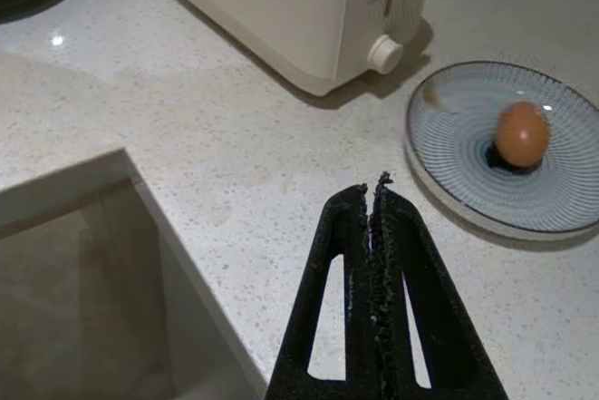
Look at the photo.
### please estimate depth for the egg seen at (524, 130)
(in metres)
0.450 metres

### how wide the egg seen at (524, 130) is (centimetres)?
4.0 centimetres

